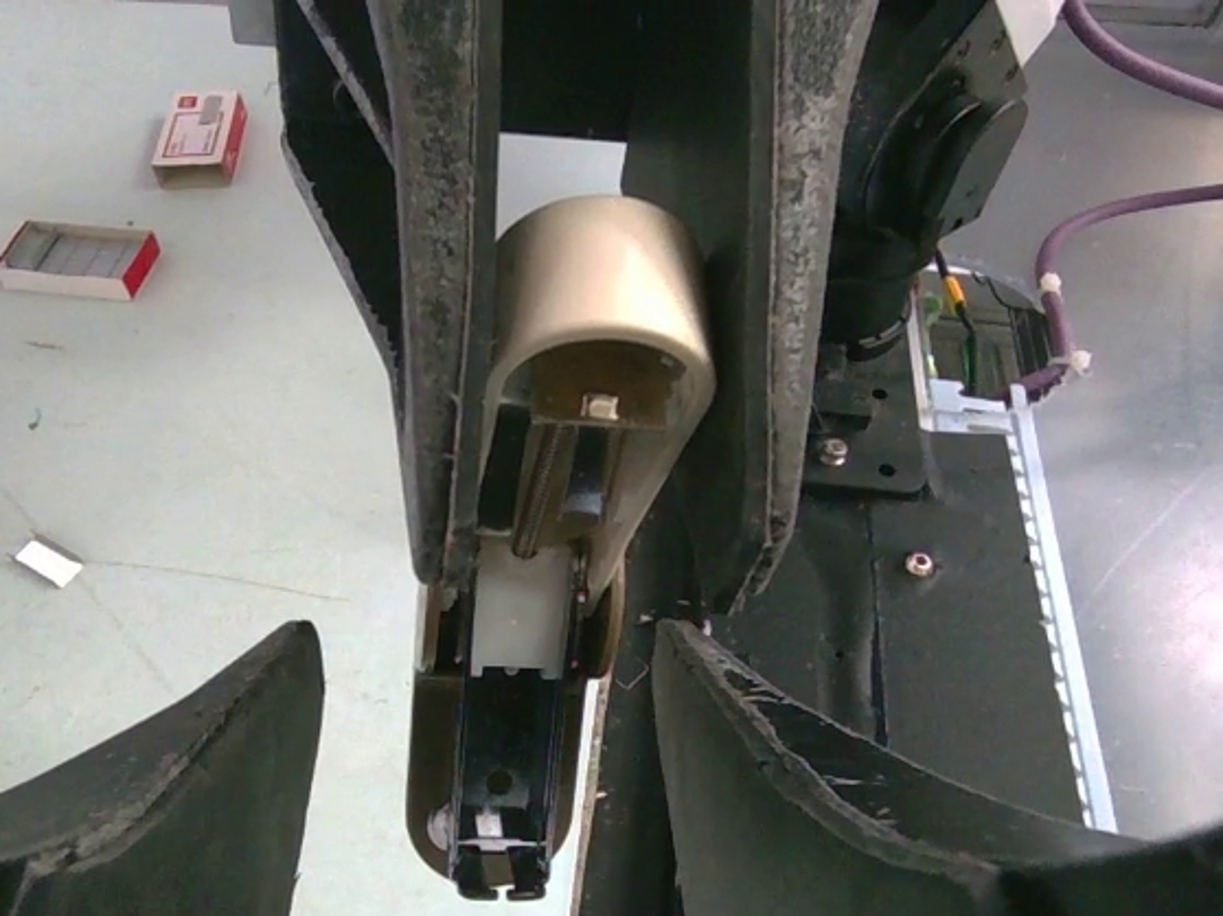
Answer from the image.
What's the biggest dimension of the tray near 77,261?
7.5 cm
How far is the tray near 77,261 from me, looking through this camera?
45.3 cm
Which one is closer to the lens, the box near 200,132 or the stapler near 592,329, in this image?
the stapler
